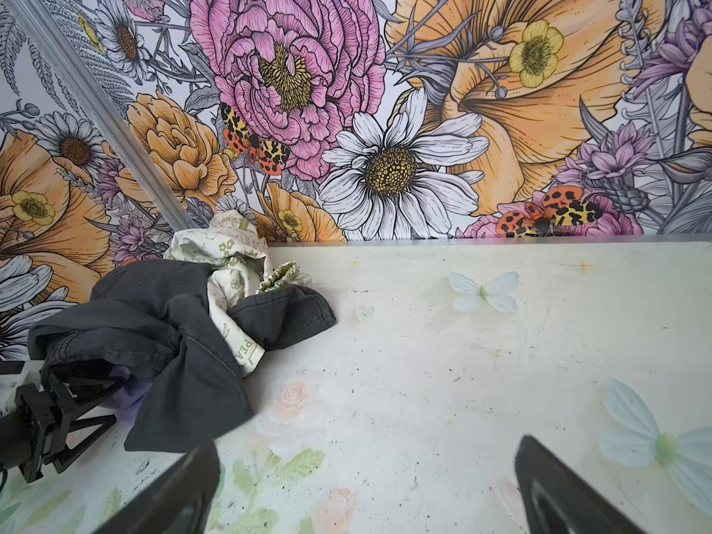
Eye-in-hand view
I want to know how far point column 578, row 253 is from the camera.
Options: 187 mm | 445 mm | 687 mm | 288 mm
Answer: 445 mm
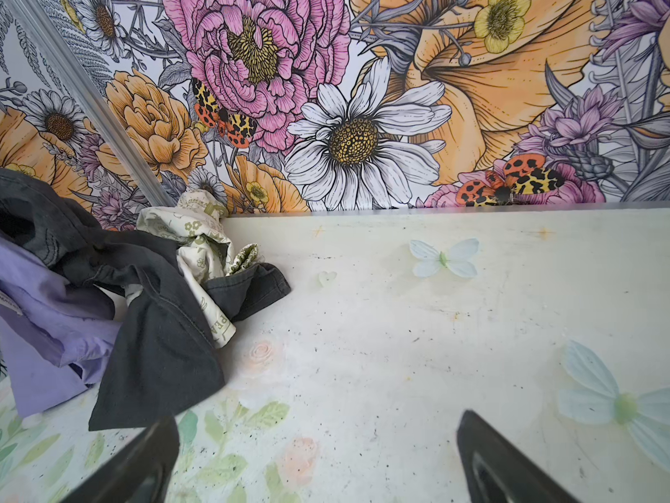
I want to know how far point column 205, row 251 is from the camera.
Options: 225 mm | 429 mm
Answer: 429 mm
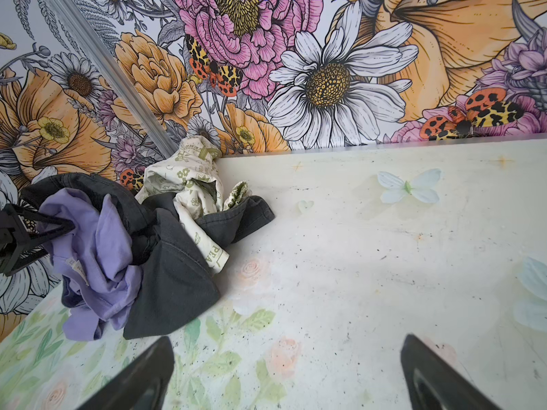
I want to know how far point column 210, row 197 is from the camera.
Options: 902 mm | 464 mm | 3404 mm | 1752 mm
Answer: 464 mm
